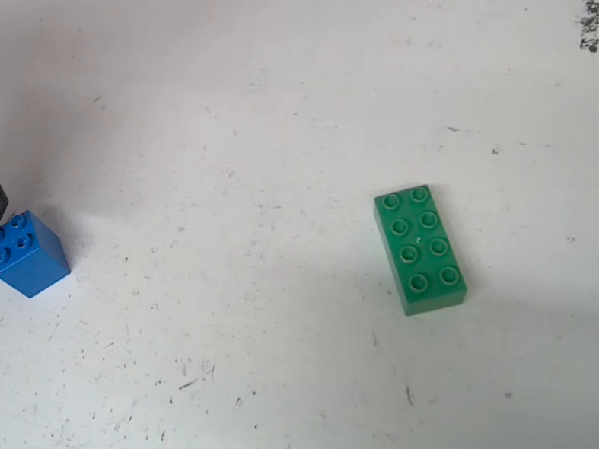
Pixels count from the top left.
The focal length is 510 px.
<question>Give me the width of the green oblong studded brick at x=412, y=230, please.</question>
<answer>3.2 centimetres</answer>
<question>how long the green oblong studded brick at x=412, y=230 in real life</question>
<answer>6.6 centimetres</answer>
